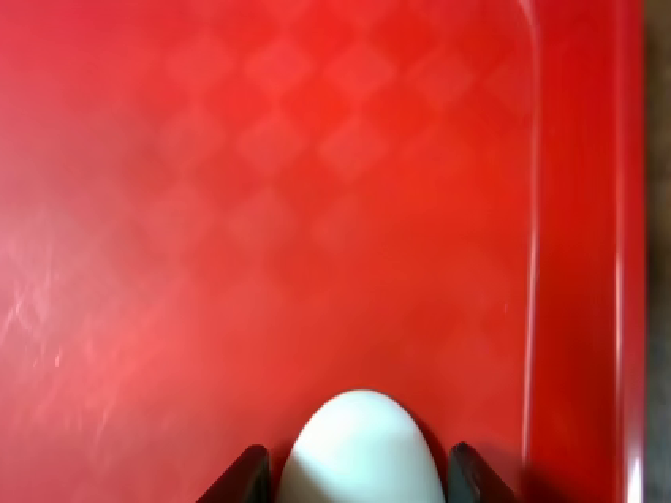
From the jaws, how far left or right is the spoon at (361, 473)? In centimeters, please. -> 0.1 right
